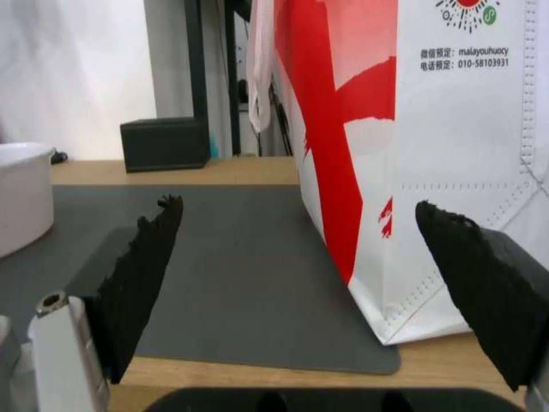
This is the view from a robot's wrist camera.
Based on this photo, what's the distance between the point at (42, 252) and the bag at pixel (446, 143)? Use a full sentence. distance from the point at (42, 252) to the bag at pixel (446, 143) is roughly 49.3 centimetres
Based on this photo, what's the distance between the point at (40, 160) and the point at (485, 77)? Use a full sentence. distance from the point at (40, 160) to the point at (485, 77) is roughly 51.4 centimetres
Based on this photo, what's the distance between the point at (397, 277) and the point at (108, 219)? Use a full sentence. distance from the point at (397, 277) to the point at (108, 219) is roughly 45.2 centimetres
Based on this photo, what's the distance between the point at (217, 362) and the point at (395, 107)? Use a full sentence. distance from the point at (217, 362) to the point at (395, 107) is roughly 19.4 centimetres
